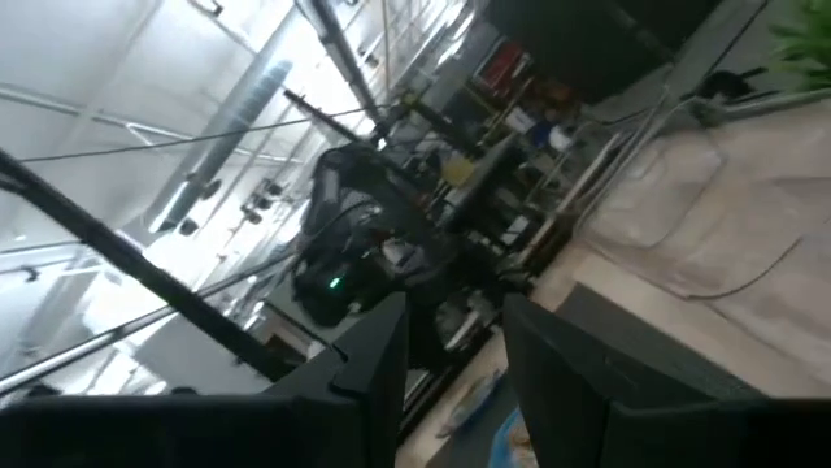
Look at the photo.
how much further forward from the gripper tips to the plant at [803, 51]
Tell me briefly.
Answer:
About 21.2cm along the axis.
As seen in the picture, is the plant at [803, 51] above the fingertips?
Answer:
Yes.
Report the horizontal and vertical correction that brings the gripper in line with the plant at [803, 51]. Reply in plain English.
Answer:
24.9cm to the right and 7.3cm up to line up with the plant at [803, 51].
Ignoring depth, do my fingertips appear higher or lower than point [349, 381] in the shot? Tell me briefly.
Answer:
The fingertips are higher in the shot.
